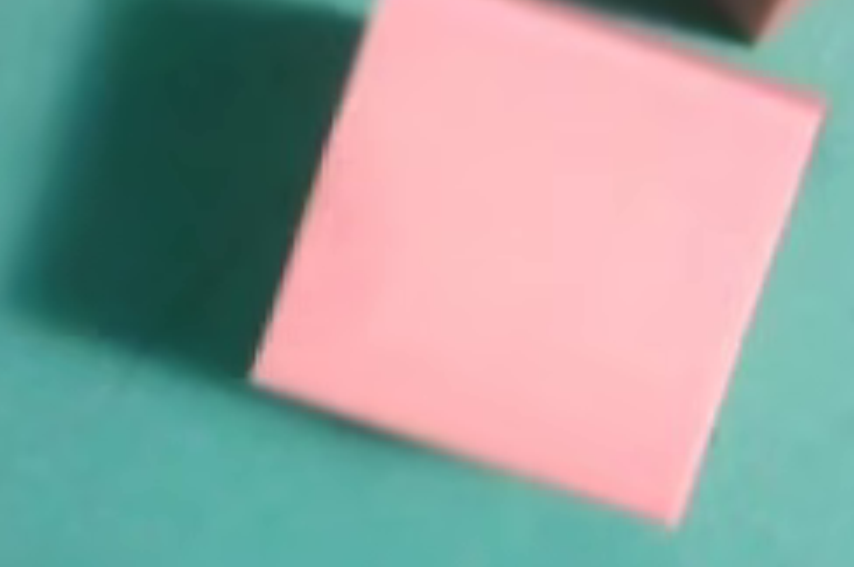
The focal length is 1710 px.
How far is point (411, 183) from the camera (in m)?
0.113
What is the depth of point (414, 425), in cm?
11.3
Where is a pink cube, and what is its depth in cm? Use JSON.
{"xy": [554, 194], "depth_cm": 11.3}
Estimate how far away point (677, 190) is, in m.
0.112
